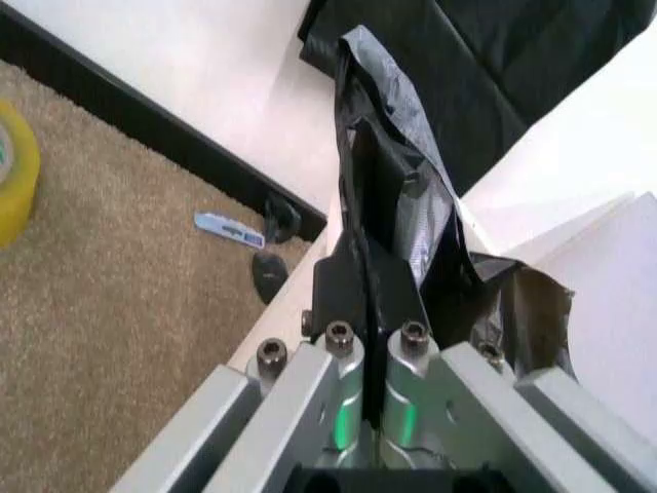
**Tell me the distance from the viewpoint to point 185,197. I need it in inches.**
17.6 in

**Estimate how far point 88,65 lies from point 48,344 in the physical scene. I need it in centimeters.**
23.6 cm

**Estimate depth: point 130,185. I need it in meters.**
0.401 m

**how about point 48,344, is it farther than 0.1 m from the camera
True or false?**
true

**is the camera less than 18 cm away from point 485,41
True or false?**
false

